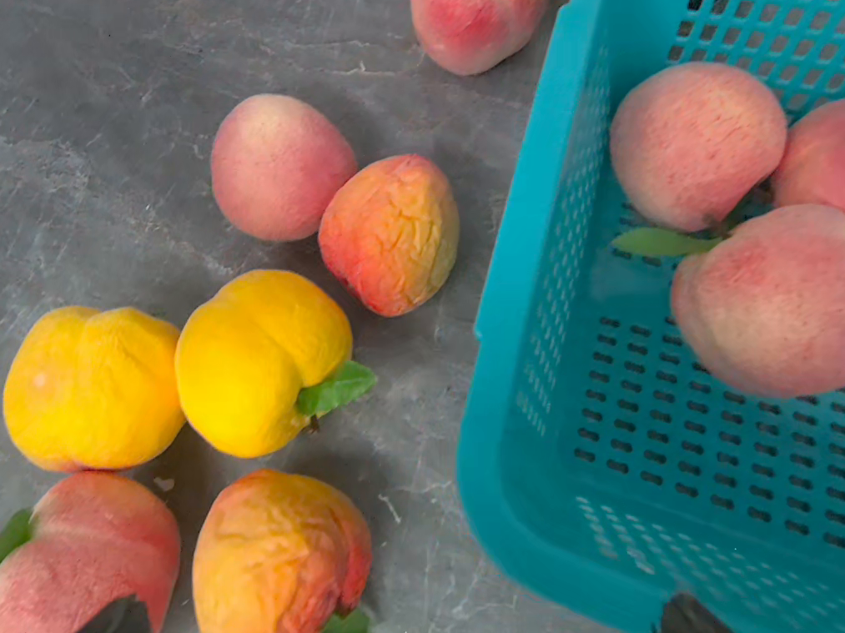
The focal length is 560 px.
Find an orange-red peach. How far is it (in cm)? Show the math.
Location: (279, 576)
Edges: (198, 538), (350, 614)
Size in the image = sqrt((350 - 198)**2 + (614 - 538)**2) = 170 px
Real size ~ 6.7 cm
Depth = focal length * real size / size in the image = 560 * 6.7 / 170 = 22.1 cm
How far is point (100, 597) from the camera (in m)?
0.210
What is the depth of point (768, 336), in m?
0.209
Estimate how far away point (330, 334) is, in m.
0.248
